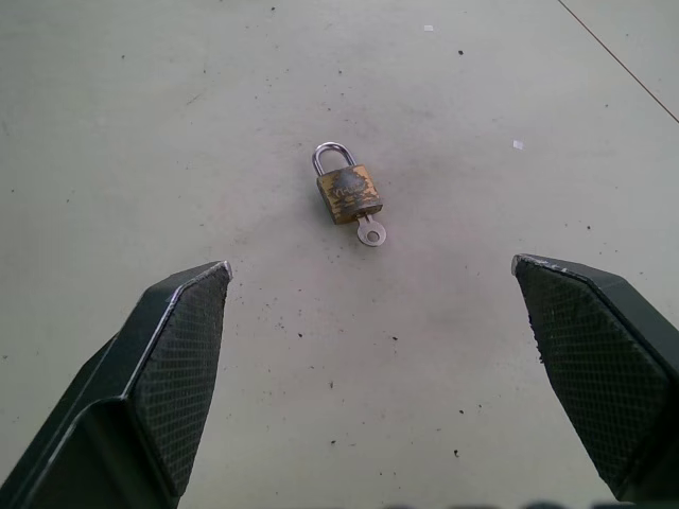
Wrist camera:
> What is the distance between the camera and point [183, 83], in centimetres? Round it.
Approximately 23 centimetres
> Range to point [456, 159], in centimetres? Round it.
Approximately 22 centimetres
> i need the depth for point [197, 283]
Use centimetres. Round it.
Approximately 8 centimetres
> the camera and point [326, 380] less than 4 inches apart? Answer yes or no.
No
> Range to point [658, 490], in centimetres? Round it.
Approximately 6 centimetres
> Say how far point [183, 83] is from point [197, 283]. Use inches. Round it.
Approximately 7 inches
